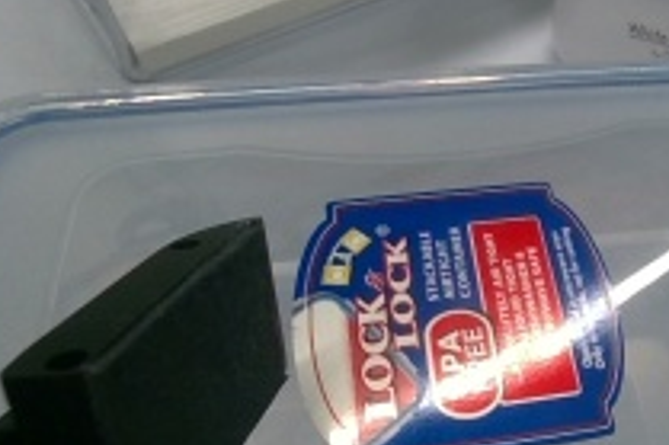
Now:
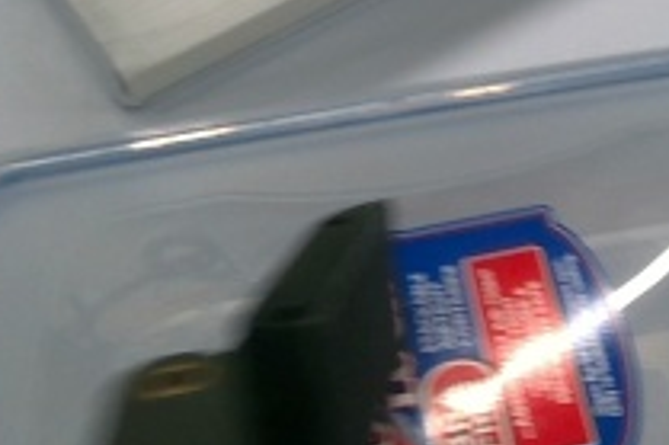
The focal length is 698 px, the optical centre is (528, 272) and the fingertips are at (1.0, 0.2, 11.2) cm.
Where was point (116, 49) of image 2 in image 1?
[131, 23]
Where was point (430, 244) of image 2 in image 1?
[437, 207]
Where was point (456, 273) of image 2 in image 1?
[460, 234]
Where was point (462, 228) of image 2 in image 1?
[468, 196]
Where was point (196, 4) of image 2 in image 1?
out of view
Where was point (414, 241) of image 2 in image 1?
[422, 203]
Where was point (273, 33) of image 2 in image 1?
[284, 23]
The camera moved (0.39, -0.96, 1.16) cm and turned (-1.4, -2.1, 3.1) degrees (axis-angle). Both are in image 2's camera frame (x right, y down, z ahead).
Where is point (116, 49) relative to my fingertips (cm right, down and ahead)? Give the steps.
Match in image 1: (131, 23)
Lens distortion: small
With the camera's turn undone = (131, 23) rotated by (1.4, 2.1, -3.1) degrees = (148, 30)
Disparity in x = 148 - 116 = 32 px
Pixels from centre = 148 - 528 = -380 px
Depth = (focal length * move right - pixels from centre * move ahead) / disparity = (698 * 0.39 - (-380) * 1.16) / 32 = (272.22 - (-440.8)) / 32 = 713.02 / 32 = 22.3 cm
Right of the camera ≈ -13.3 cm
Down from the camera ≈ -7.2 cm
Offset = (right, down, depth) - fingertips = (-13.3, -7.2, 22.3) - (1.0, 0.2, 11.2) = (-14.3, -7.4, 11.1) cm
Would the fingertips close on that exact spot? no
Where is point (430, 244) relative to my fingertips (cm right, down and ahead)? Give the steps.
Match in image 1: (437, 207)
Lens distortion: small
With the camera's turn undone = (437, 207) rotated by (1.4, 2.1, -3.1) degrees = (459, 194)
Disparity in y = 194 - 244 = -50 px
Pixels from centre = 194 - 272 = -78 px
Depth = (focal length * move down - pixels from centre * move ahead) / disparity = (698 * (-0.96) - (-78) * 1.16) / (-50) = (-670.08 - (-90.48)) / (-50) = -579.6 / (-50) = 11.6 cm
Right of the camera = (x - centre x) * depth / focal length = (430 - 528) * 11.6 / 698 = -1.6 cm
Down from the camera = (y - centre y) * depth / focal length = (244 - 272) * 11.6 / 698 = -0.5 cm
Offset = (right, down, depth) - fingertips = (-1.6, -0.5, 11.6) - (1.0, 0.2, 11.2) = (-2.6, -0.7, 0.4) cm
Would the fingertips close on that exact spot? maybe
